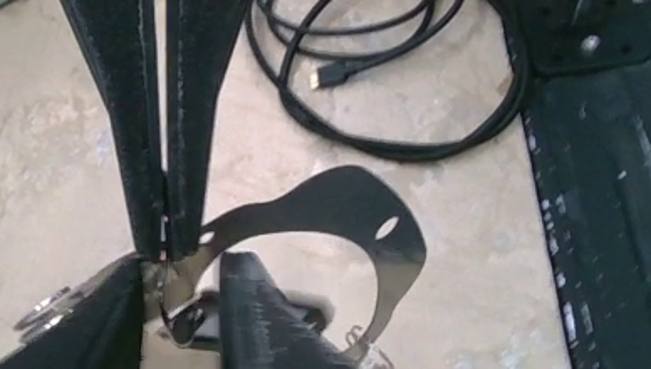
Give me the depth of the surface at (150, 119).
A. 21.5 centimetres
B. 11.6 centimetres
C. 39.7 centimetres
B
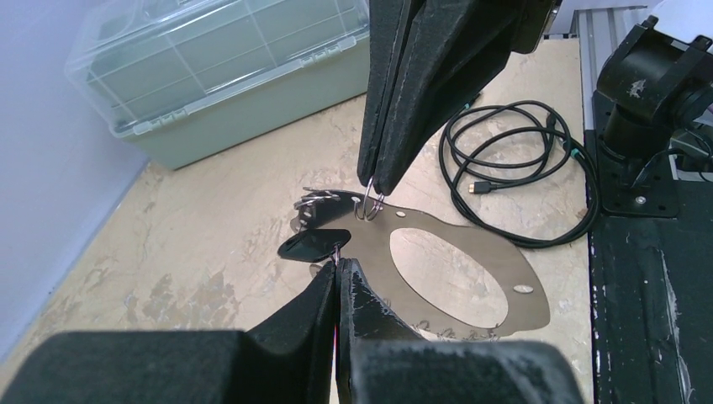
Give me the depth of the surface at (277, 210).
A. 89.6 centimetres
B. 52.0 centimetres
B
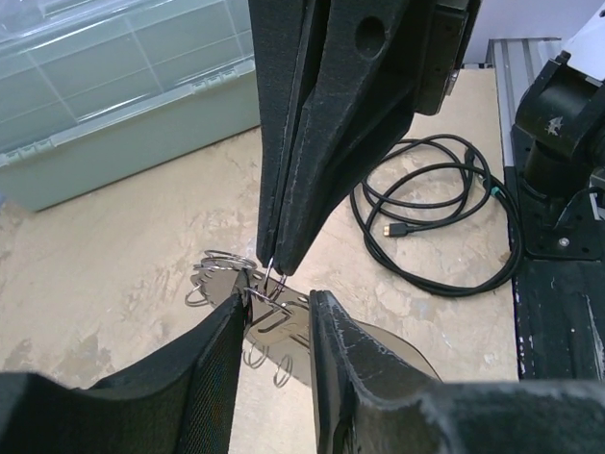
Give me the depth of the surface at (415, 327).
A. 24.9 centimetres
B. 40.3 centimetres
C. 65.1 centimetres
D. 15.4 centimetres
B
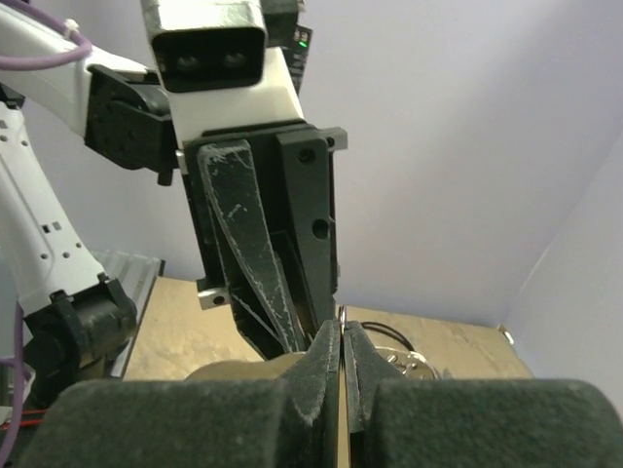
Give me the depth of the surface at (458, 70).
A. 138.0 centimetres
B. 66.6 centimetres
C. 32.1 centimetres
B
